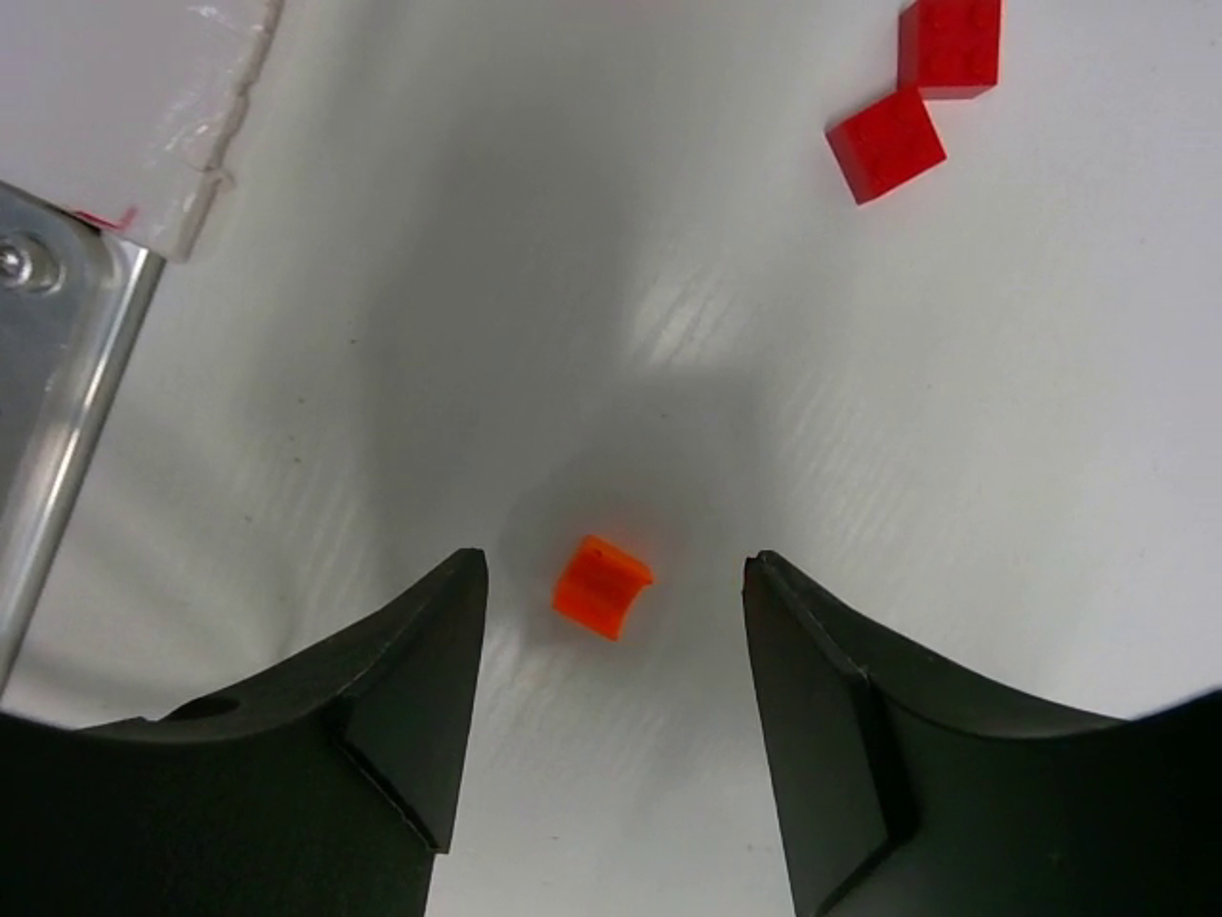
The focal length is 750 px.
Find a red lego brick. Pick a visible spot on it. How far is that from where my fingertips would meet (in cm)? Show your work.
Where the fingertips would meet: pixel (610, 577), depth: about 14.9 cm
Red lego brick: pixel (884, 144), depth: about 14.2 cm
Forward = object depth - fingertip depth = 14.2 - 14.9 = -0.7 cm
Right of the fingertips: about 5.2 cm
Down from the fingertips: about -8.3 cm
Straight-line distance = sqrt(forward^2 + right^2 + down^2) = sqrt((-0.7)^2 + 5.2^2 + (-8.3)^2) = 9.8 cm
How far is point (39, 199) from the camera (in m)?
0.136
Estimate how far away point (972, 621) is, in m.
0.170
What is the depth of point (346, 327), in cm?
15.0
